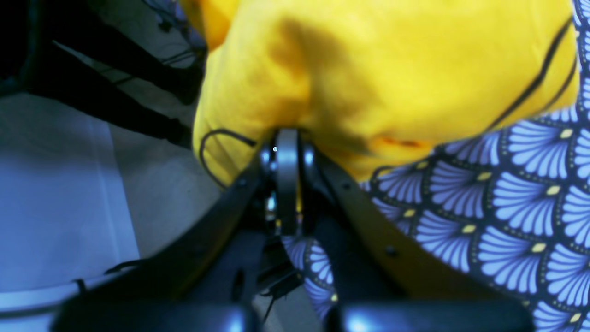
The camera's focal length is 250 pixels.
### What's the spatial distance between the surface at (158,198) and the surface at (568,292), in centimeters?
I get 134.6cm.

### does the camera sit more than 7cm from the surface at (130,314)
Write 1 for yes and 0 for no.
0

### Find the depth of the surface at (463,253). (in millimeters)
Roughly 125mm from the viewpoint.

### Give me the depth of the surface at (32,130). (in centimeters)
Roughly 114.3cm.

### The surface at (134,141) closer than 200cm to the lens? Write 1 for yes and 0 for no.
1

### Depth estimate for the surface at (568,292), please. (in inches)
Somewhere near 4.3in.

